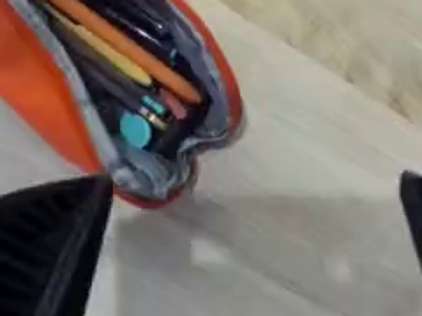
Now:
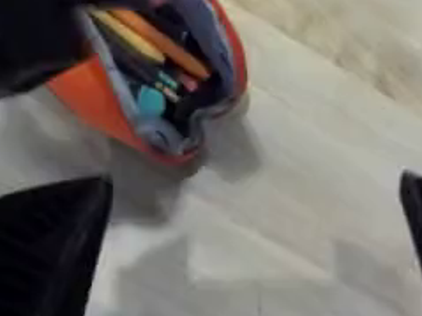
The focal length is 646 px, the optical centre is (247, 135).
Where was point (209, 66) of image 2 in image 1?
[199, 87]
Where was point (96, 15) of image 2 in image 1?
[73, 30]
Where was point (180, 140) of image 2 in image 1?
[167, 178]
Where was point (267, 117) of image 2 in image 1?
[267, 141]
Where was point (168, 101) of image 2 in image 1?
[154, 129]
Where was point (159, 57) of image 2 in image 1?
[145, 79]
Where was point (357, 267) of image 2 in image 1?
[362, 307]
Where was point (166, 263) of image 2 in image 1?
[155, 305]
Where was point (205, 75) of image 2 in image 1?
[196, 97]
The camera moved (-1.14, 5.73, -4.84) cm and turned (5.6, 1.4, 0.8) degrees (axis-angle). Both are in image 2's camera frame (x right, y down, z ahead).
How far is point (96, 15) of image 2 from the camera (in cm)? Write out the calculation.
Match in image 1: (73, 30)
Lens distortion: small
With the camera's turn undone = (73, 30) rotated by (-5.6, -1.4, -0.8) degrees = (57, 96)
Disparity in y = 96 - 15 = 81 px
Pixels from centre = 96 - 135 = -39 px
Depth = (focal length · move down - pixels from centre · move ahead) / disparity = (646 · 5.73 - (-39) · (-4.84)) / 81 = (3701.58 - 188.76) / 81 = 3512.82 / 81 = 43.4 cm
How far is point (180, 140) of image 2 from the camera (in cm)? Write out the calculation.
Match in image 1: (167, 178)
Lens distortion: small
With the camera's turn undone = (167, 178) rotated by (-5.6, -1.4, -0.8) degrees = (151, 244)
Disparity in y = 244 - 140 = 104 px
Pixels from centre = 244 - 135 = 109 px
Depth = (focal length · move down - pixels from centre · move ahead) / disparity = (646 · 5.73 - 109 · (-4.84)) / 104 = (3701.58 - (-527.56)) / 104 = 4229.14 / 104 = 40.7 cm
